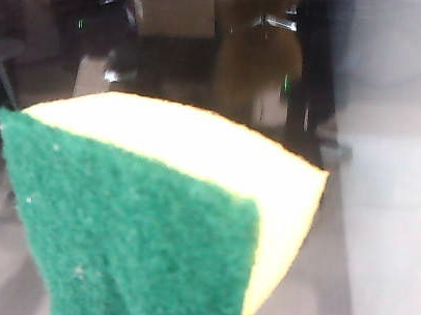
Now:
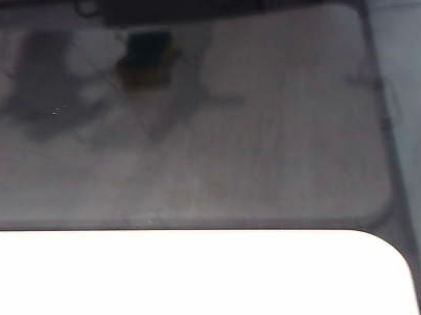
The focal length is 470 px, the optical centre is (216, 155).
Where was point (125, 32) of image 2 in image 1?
hidden
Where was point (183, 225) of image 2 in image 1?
out of view
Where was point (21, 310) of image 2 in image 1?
out of view
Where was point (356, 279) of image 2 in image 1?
out of view
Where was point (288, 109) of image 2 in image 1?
out of view
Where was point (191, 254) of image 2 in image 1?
out of view
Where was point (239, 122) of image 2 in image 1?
out of view
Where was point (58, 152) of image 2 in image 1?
out of view
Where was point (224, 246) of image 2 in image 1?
out of view
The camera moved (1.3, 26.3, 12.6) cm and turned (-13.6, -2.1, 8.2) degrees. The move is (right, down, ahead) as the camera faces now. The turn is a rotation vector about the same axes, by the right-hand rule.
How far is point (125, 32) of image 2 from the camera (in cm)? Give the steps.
Same point in image 1: hidden, so can't triangulate
Estimated depth ≈ 82.4 cm
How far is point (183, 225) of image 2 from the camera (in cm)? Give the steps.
Same point in image 1: out of view, so can't triangulate
Estimated depth ≈ 50.1 cm
